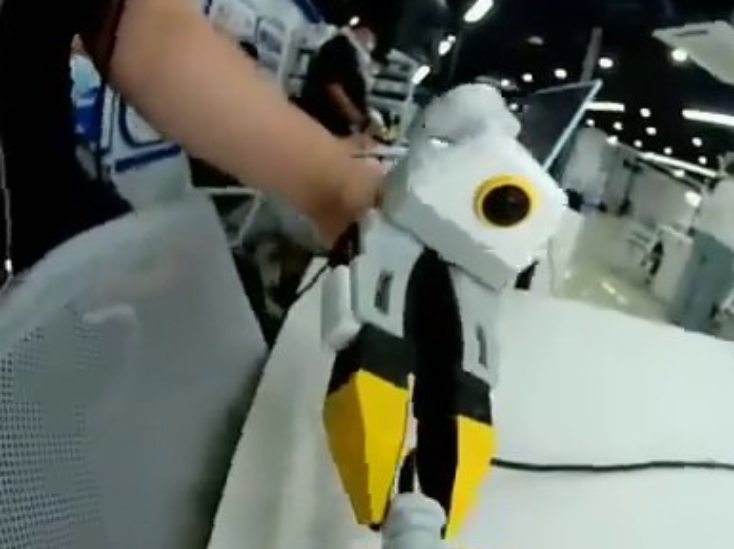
Q: Figure out the depth difference between the point at column 668, row 393 and the closer point at column 700, row 517
(A) 40.2 centimeters
(B) 81.3 centimeters
(C) 19.9 centimeters
A: C
Q: Does the point at column 487, row 336 or the point at column 475, row 431 sit farther from the camera?
(A) the point at column 487, row 336
(B) the point at column 475, row 431
A: A
Q: Which is more close to camera, the point at column 75, row 403 or the point at column 208, row 498?
(A) the point at column 75, row 403
(B) the point at column 208, row 498
A: A
Q: how far away is the point at column 298, row 445 from the camera in this shot
(A) 14.9 centimeters
(B) 28.1 centimeters
(C) 53.1 centimeters
A: B
Q: How far is the point at column 475, row 431 to the point at column 668, row 393?
(A) 46.7 centimeters
(B) 21.9 centimeters
A: A
Q: Please compute the straight-line distance between the point at column 75, row 403 and the point at column 208, row 498.
(A) 12.3 centimeters
(B) 6.7 centimeters
A: A
